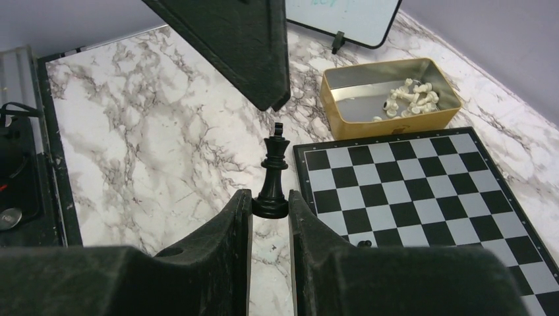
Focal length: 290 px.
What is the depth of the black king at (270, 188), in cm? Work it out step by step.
Actual size ≈ 4.0 cm
Opposite edges: (270, 218), (271, 135)
Size in the image = √((271 − 270)² + (218 − 135)²) = 83 px
Depth = focal length × actual size ÷ size in the image = 290 × 4.0 ÷ 83 = 14.0 cm
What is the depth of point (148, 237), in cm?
36.5
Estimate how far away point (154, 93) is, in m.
0.496
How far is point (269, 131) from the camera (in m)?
0.454
